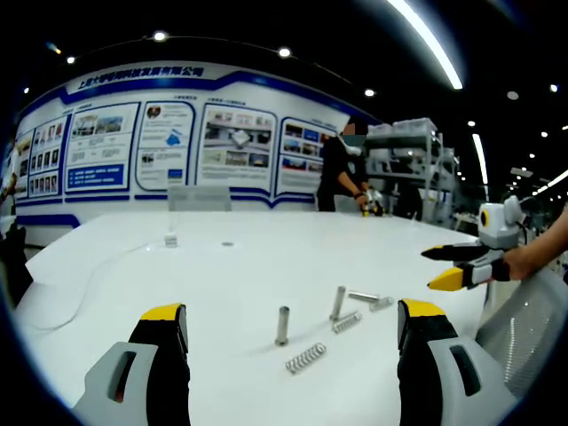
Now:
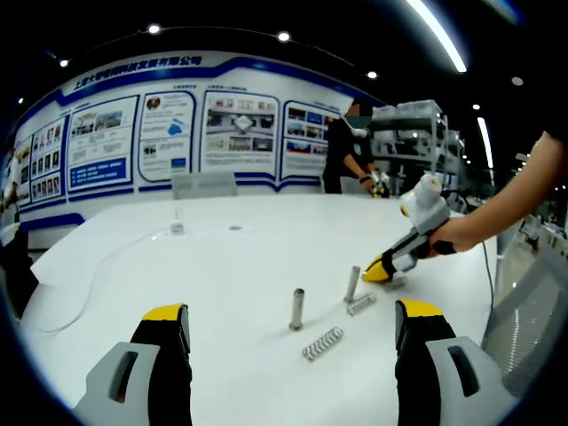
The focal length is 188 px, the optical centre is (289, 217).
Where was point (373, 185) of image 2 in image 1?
[366, 202]
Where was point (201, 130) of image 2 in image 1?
[198, 142]
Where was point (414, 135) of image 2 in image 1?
[410, 153]
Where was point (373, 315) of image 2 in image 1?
[357, 332]
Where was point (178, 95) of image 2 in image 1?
[179, 105]
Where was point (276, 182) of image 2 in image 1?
[271, 198]
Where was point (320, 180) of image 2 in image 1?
[314, 197]
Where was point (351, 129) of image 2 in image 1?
[345, 147]
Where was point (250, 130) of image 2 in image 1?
[247, 146]
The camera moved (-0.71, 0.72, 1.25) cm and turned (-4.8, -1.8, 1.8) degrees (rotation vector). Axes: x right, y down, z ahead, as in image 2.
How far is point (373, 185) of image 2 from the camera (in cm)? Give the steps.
Same point in image 1: (366, 202)
Lens distortion: too large to triangulate
Depth: about 135.0 cm
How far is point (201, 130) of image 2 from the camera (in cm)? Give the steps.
Same point in image 1: (198, 142)
Lens distortion: too large to triangulate
Depth: about 181.2 cm
